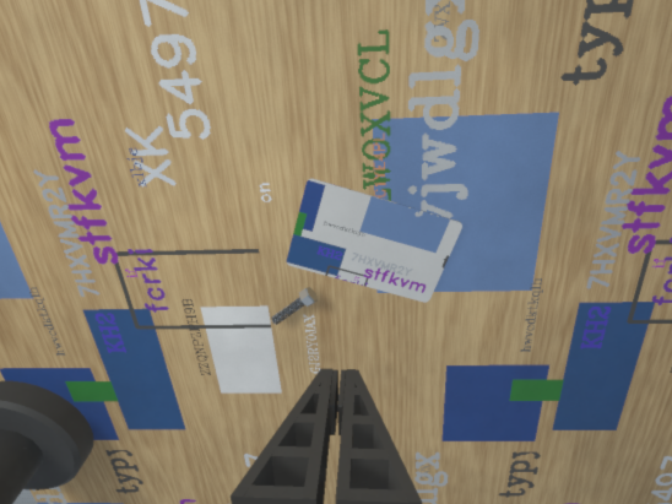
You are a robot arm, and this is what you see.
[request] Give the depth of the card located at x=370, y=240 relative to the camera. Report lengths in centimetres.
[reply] 25.3cm.
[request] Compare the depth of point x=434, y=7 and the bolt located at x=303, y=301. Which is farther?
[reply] The bolt located at x=303, y=301.
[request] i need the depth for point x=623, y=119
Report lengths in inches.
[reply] 8.4in.
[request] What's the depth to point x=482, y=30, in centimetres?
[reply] 20.0cm.
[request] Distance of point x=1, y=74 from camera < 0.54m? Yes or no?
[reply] Yes.
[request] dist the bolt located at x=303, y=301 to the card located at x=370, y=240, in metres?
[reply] 0.052m.
